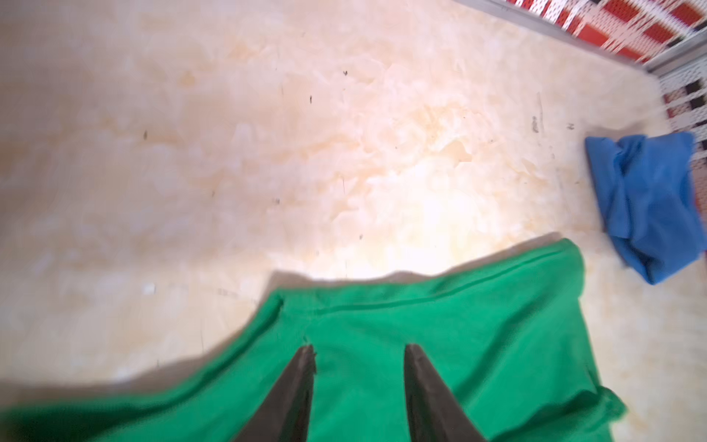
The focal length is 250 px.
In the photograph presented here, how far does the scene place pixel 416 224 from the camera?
246 mm

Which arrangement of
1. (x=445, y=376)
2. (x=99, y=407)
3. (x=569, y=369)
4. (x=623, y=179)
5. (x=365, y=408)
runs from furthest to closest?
(x=623, y=179) > (x=569, y=369) > (x=445, y=376) > (x=365, y=408) > (x=99, y=407)

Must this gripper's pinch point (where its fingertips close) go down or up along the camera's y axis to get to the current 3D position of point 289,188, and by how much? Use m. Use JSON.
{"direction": "up", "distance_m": 0.074}

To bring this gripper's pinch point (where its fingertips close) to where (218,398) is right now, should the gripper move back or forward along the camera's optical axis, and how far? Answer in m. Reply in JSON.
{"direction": "forward", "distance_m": 0.070}

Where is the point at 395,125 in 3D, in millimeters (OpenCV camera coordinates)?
(40, -90, 257)

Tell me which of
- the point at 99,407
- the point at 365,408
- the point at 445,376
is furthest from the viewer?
the point at 445,376

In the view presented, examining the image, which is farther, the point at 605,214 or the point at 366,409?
the point at 605,214

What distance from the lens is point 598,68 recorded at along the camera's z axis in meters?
0.421

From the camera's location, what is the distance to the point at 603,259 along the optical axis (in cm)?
33.6

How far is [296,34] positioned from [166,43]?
107 mm

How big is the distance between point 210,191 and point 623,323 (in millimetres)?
509

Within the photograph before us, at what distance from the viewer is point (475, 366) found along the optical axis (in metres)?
0.239

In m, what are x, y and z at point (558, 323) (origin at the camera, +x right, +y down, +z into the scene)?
(0.228, 0.112, 0.281)

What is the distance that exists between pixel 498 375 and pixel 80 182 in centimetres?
37.3

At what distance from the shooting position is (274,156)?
0.688 feet

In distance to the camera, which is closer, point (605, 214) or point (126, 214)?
point (126, 214)

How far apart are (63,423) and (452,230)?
12.15 inches

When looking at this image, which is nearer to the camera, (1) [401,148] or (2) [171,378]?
(2) [171,378]

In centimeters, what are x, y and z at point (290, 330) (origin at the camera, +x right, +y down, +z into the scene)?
(-5.0, 7.9, 18.6)

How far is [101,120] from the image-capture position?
0.173 m

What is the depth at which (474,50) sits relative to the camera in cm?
31.9

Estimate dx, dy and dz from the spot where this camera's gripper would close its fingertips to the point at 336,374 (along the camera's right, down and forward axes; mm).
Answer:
(-15, 65, 102)

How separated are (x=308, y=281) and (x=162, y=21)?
22.7cm

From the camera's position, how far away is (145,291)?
0.166m

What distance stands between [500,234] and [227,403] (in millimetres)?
292

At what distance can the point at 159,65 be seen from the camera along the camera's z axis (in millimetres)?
192

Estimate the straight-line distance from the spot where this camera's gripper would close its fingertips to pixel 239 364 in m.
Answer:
0.119
